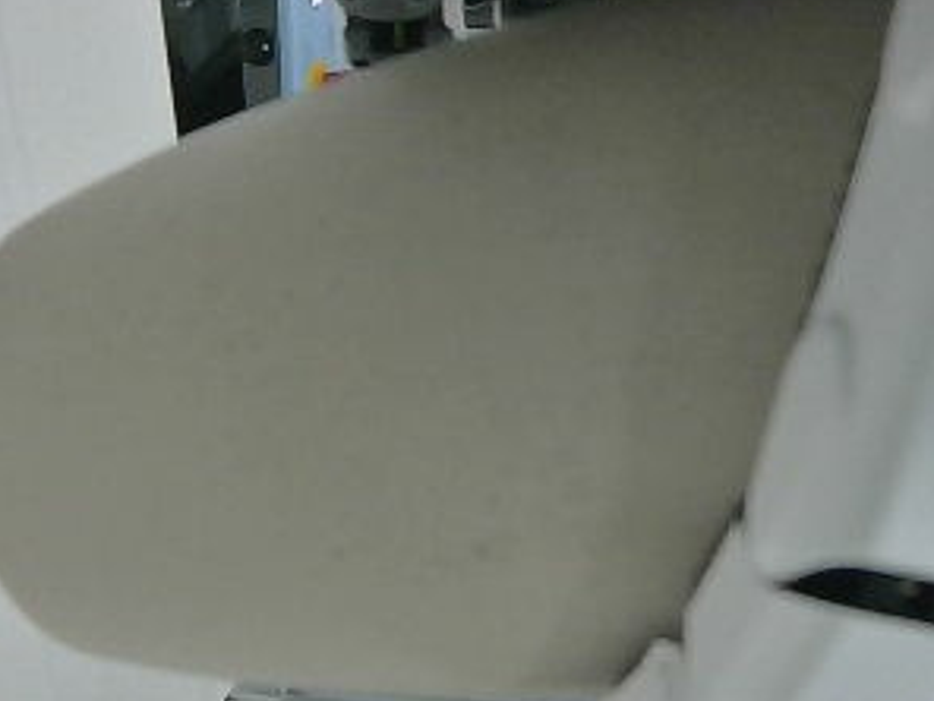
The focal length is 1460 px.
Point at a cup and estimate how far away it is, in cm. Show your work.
Pixel: (421, 405)
Endpoints: (391, 65), (576, 688)
Span in the image = √((576 − 391)² + (688 − 65)²) = 650 px
Real span ≈ 5.8 cm
Depth = focal length × real span / span in the image = 1460 × 5.8 / 650 = 13.0 cm
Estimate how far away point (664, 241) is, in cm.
11.2
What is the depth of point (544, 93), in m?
0.122
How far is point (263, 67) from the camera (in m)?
0.649
